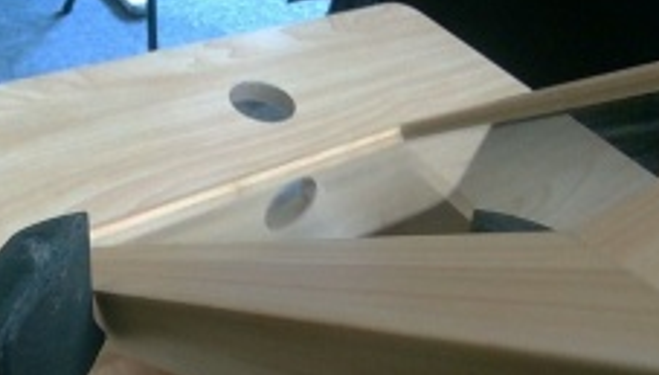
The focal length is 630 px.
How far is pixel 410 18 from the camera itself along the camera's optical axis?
636 mm

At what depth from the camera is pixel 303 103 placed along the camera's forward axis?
1.585 ft

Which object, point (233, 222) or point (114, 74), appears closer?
point (233, 222)

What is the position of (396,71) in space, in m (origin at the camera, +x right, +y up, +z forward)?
(0.052, 0.096, 0.555)

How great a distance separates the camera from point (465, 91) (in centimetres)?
56.1

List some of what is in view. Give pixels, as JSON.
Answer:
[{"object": "lid", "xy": [509, 329]}]

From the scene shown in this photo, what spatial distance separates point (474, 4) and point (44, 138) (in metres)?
1.29

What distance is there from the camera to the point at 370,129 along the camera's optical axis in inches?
18.94

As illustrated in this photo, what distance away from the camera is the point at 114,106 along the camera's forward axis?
16.50 inches

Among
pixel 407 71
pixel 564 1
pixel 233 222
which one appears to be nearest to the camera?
pixel 233 222

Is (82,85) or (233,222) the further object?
(82,85)

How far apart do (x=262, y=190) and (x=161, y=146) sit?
0.473 feet

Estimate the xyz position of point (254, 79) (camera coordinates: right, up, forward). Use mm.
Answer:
(-59, 82, 488)

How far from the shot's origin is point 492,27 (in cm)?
149.2

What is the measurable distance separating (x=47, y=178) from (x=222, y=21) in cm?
143.9

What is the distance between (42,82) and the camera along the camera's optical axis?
0.41 meters

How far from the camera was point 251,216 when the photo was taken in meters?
0.27

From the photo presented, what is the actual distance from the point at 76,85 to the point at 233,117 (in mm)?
112
